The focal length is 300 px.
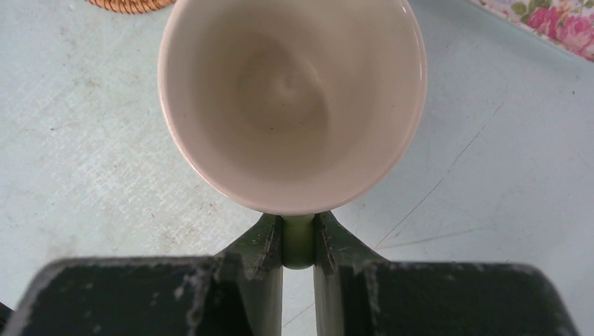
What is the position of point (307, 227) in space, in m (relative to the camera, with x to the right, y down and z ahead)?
(0.003, 0.024, 0.122)

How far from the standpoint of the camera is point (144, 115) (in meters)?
0.189

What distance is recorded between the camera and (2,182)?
18.3 cm

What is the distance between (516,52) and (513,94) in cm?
3.0

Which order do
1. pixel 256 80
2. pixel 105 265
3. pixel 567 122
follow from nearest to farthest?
pixel 105 265 → pixel 256 80 → pixel 567 122

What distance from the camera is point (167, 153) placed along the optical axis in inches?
7.72

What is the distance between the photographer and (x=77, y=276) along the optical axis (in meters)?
0.033

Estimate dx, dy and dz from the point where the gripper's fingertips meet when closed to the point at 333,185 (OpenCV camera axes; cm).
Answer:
(1.3, -1.2, -3.6)

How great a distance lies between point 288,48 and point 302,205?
0.235 ft

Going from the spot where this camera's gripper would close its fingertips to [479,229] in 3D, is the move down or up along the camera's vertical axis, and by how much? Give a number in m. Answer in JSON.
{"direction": "down", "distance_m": 0.033}

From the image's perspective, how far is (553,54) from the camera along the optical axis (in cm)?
22.7

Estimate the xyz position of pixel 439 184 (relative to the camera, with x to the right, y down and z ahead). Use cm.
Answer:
(10.9, 1.2, 23.4)

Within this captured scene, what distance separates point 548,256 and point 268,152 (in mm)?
288

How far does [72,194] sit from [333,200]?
7.04 inches

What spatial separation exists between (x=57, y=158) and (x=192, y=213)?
88 millimetres

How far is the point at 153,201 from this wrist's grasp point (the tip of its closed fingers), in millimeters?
110

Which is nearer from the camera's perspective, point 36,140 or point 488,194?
point 36,140

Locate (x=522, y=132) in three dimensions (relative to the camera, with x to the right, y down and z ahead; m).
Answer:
(0.177, -0.029, 0.237)

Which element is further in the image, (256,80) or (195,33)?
(256,80)

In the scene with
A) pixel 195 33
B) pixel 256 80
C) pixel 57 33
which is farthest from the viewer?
pixel 57 33

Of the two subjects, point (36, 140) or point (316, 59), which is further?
point (36, 140)

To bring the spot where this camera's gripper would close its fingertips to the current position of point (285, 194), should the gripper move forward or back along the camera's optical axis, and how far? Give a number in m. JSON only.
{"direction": "back", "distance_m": 0.042}

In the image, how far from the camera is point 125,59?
0.592 ft

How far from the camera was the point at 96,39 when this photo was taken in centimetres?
17.6

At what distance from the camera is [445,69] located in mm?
215

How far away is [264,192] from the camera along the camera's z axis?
0.103 metres
